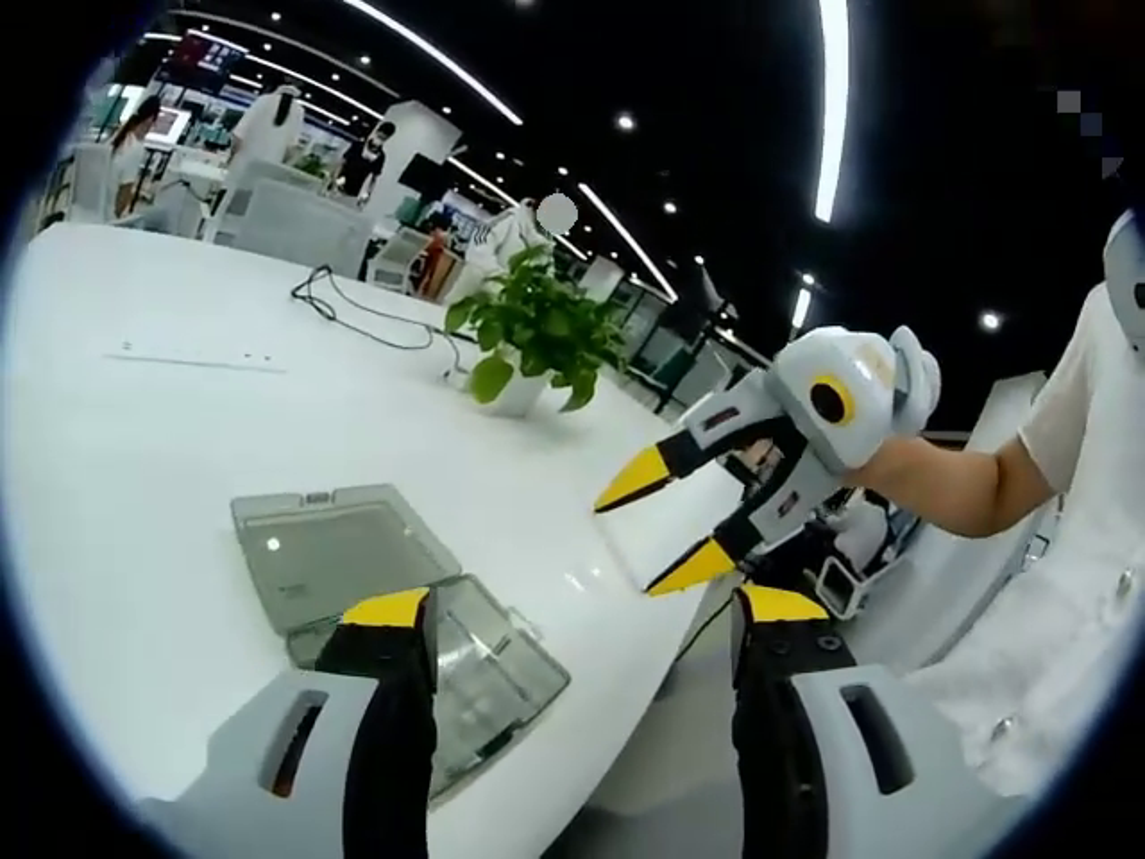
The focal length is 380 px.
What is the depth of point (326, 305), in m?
0.640
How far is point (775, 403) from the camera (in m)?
0.203
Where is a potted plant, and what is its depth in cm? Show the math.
Location: (542, 335)
Opposite edges: (472, 392), (588, 299)
Span in the image = √((588 − 472)² + (392 − 299)²) = 149 px
Actual span ≈ 26.5 cm
Depth = focal length × actual span ÷ span in the image = 380 × 26.5 ÷ 149 = 67.6 cm
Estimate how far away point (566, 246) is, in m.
5.239
